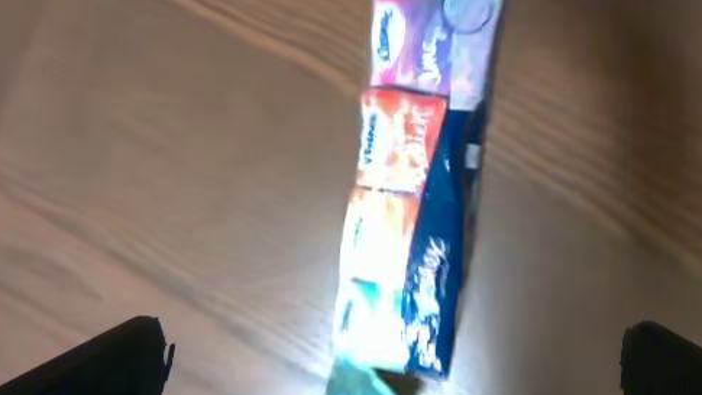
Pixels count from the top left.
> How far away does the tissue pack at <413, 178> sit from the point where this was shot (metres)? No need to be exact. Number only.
0.25
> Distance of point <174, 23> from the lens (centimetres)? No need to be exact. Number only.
34
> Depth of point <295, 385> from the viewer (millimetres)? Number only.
355
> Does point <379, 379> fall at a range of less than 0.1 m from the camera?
no
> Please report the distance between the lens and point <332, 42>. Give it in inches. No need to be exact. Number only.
13
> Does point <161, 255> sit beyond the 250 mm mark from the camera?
yes
